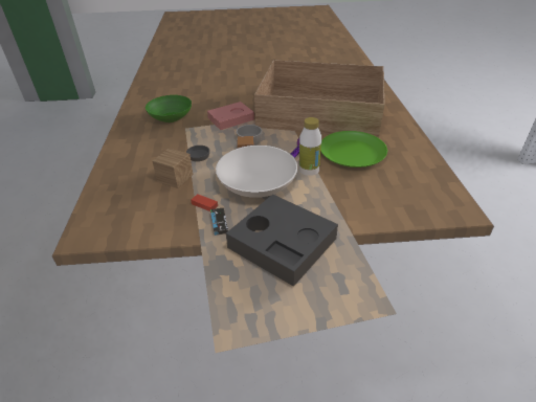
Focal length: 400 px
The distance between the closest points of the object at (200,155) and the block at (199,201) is 13.7 cm.
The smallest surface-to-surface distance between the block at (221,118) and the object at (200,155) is 10.1 cm.
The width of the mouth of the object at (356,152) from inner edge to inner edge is 15.4 cm.
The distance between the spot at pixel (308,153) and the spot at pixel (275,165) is 8.5 cm.
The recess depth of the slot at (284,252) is 0.8 cm.
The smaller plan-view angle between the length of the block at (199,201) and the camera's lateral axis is 30 deg.
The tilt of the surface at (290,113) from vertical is 0 deg.
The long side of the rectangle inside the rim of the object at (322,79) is 31.3 cm.
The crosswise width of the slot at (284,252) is 3.0 cm.
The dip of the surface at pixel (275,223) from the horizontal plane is 1 deg.
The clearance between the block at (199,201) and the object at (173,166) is 6.0 cm.
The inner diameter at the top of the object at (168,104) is 12.2 cm.
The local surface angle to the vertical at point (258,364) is 90 deg.
